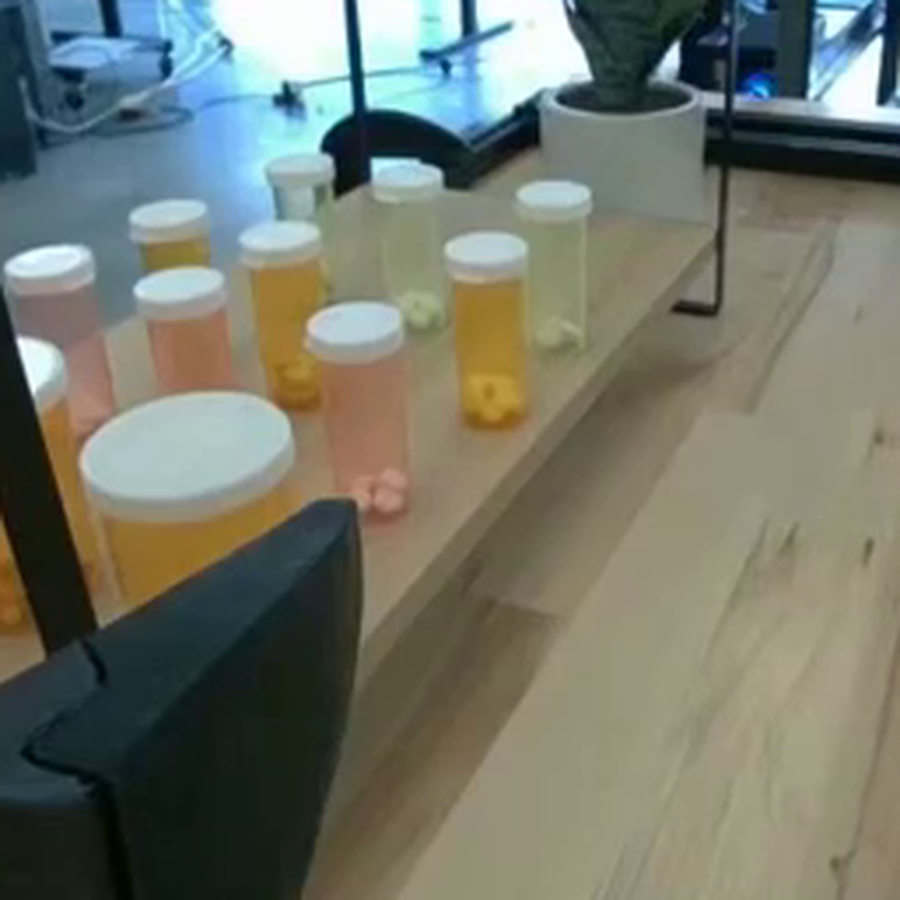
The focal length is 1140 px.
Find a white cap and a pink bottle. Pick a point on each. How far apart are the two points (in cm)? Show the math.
White cap: at (183, 460), depth: about 24.8 cm
Pink bottle: at (355, 337), depth: about 30.6 cm
Gap across the image: about 3.9 cm
Depth gap = 30.6 - 24.8 = 5.8 cm
Total distance = sqrt(gap across the image^2 + depth gap^2) = sqrt(3.9^2 + 5.8^2) = 7.0 cm
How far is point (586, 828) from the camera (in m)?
0.30
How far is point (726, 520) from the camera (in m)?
0.41
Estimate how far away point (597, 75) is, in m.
0.65
